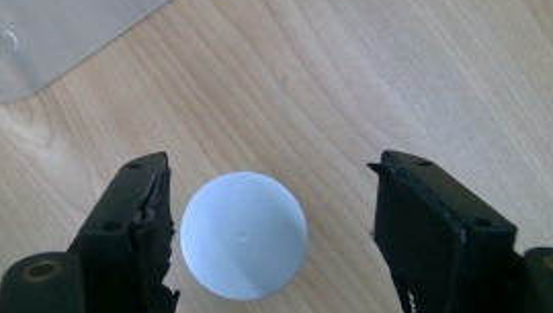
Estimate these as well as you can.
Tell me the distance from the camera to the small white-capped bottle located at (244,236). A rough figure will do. Looks like 14 cm.
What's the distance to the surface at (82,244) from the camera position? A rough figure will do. Roughly 7 cm from the viewpoint.
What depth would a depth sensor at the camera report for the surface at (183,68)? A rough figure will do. 20 cm, roughly.
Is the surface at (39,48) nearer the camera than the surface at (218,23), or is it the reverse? Going with the surface at (39,48).
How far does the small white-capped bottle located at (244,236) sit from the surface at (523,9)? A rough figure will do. Roughly 17 cm in a straight line.
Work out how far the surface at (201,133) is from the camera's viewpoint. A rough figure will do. About 19 cm from the camera.
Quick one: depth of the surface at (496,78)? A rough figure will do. 21 cm or so.
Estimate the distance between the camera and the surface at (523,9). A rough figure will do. I'd estimate 21 cm.
